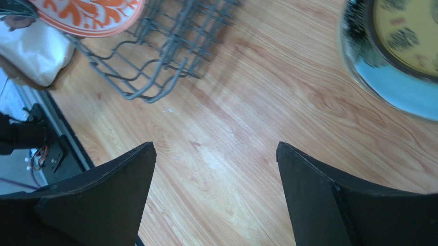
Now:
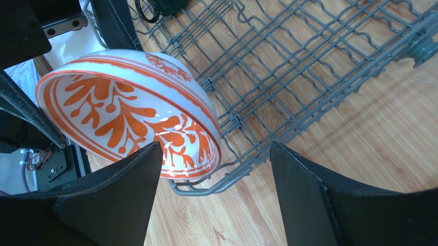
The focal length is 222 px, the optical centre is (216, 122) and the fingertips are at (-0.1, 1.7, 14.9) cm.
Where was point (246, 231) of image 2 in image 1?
[215, 129]
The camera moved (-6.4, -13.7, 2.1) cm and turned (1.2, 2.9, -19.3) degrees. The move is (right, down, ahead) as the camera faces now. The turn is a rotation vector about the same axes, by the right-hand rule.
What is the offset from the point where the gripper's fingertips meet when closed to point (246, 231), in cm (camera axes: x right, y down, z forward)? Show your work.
Same point in image 1: (215, 129)
Lens distortion: small
Without the rotation = (215, 129) rotated by (-1.2, -2.9, 19.3) degrees = (201, 131)
Parallax in y = 131 - 231 = -100 px
Pixels from centre = 131 - 122 = 9 px
Depth = (focal length * move down - pixels from centre * move ahead) / parallax = (222 * (-13.7) - 9 * 2.1) / (-100) = (-3041.4 - 18.9) / (-100) = -3060.3 / (-100) = 30.6 cm
Right of the camera: about 4.3 cm
Down from the camera: about 15.3 cm
From the fingertips = (right, down, depth) - fingertips = (4.3, 15.3, 30.6) - (-0.1, 1.7, 14.9) = (4.4, 13.6, 15.7) cm
Between the fingers? no
